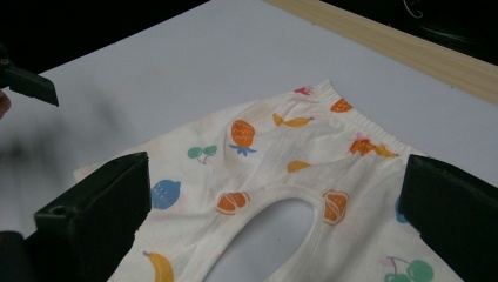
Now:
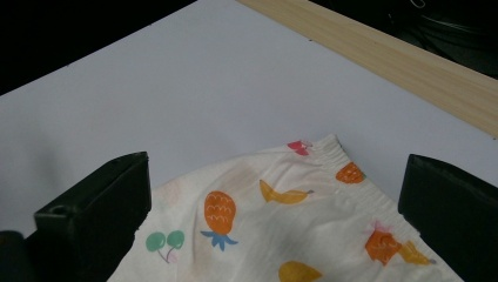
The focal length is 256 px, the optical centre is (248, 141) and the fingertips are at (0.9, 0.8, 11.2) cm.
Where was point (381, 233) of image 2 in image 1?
[361, 139]
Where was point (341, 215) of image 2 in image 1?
[333, 131]
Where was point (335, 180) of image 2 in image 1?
[329, 111]
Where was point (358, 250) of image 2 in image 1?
[345, 150]
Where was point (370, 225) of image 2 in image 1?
[354, 135]
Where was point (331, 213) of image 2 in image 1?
[326, 130]
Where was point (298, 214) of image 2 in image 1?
[302, 131]
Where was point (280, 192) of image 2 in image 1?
[288, 120]
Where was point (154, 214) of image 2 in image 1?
[192, 136]
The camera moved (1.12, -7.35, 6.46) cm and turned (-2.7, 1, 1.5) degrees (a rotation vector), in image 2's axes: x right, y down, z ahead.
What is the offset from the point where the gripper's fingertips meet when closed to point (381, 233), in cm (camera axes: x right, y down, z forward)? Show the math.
Same point in image 1: (361, 139)
Lens distortion: small
With the camera's turn undone = (361, 139) rotated by (2.7, -1, -1.5) degrees = (356, 124)
Shift in y = 124 - 233 = -109 px
Pixels from centre = 124 - 141 = -17 px
Depth = (focal length * move down - pixels from centre * move ahead) / shift = (256 * (-7.35) - (-17) * 6.46) / (-109) = (-1881.6 - (-109.82)) / (-109) = -1771.78 / (-109) = 16.3 cm
Right of the camera = (x - centre x) * depth / focal length = (381 - 248) * 16.3 / 256 = 8.5 cm
Down from the camera = (y - centre y) * depth / focal length = (233 - 141) * 16.3 / 256 = 5.9 cm
From the fingertips = (right, down, depth) - fingertips = (8.5, 5.9, 16.3) - (0.9, 0.8, 11.2) = (7.6, 5.1, 5.1) cm
Would closing now pinch that exact spot? no
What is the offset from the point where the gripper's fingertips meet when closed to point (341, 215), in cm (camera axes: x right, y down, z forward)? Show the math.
Same point in image 1: (333, 131)
Lens distortion: small
With the camera's turn undone = (333, 131) rotated by (2.7, -1, -1.5) degrees = (328, 117)
Shift in y = 117 - 215 = -98 px
Pixels from centre = 117 - 141 = -24 px
Depth = (focal length * move down - pixels from centre * move ahead) / shift = (256 * (-7.35) - (-24) * 6.46) / (-98) = (-1881.6 - (-155.04)) / (-98) = -1726.56 / (-98) = 17.6 cm
Right of the camera = (x - centre x) * depth / focal length = (341 - 248) * 17.6 / 256 = 6.4 cm
Down from the camera = (y - centre y) * depth / focal length = (215 - 141) * 17.6 / 256 = 5.1 cm
From the fingertips = (right, down, depth) - fingertips = (6.4, 5.1, 17.6) - (0.9, 0.8, 11.2) = (5.5, 4.3, 6.4) cm
Would closing now pinch that exact spot? no
